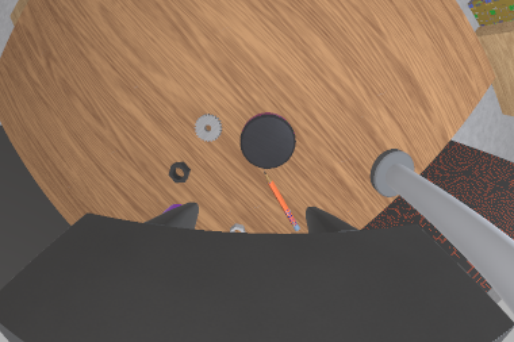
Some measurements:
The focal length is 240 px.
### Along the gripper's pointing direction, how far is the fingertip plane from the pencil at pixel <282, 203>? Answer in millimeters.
254mm

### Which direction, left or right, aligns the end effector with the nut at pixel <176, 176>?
left

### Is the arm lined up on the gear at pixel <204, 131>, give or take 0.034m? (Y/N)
N

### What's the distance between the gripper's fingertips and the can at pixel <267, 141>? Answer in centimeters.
23.0cm

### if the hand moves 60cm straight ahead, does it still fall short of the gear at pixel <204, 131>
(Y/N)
N

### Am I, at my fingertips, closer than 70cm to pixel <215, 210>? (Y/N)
Y

